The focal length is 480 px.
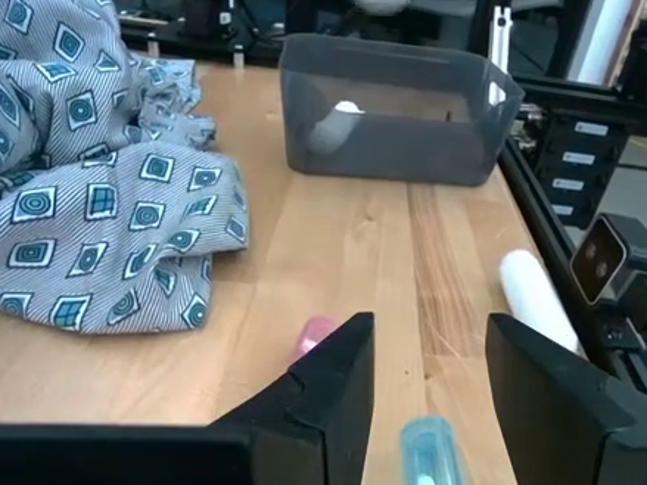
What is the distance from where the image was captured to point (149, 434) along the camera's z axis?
0.039m

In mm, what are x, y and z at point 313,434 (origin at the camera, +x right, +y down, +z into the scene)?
(-1, 23, 58)

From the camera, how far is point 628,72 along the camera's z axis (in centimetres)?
52.4

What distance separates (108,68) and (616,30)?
7.091 feet

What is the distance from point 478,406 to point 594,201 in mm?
491

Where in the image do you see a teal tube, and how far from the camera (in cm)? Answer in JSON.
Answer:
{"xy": [423, 460], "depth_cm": 17.2}

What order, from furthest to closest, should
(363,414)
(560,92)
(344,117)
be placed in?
(560,92), (344,117), (363,414)

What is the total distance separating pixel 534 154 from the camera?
573mm

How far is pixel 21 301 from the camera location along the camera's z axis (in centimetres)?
23.4

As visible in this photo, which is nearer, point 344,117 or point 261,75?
point 344,117

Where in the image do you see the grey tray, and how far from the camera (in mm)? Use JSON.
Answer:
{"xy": [394, 143], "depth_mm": 348}

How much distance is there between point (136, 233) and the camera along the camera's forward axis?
9.95 inches

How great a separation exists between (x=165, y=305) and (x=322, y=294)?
80mm

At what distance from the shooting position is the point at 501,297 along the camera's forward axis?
0.892 feet

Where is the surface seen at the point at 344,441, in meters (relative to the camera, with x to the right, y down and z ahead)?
(0.003, 0.030, 0.072)

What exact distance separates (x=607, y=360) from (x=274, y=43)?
0.522 metres

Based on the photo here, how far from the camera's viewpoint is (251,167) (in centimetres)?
37.9

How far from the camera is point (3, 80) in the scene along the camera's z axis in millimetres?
253

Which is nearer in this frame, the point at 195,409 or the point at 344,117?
the point at 195,409
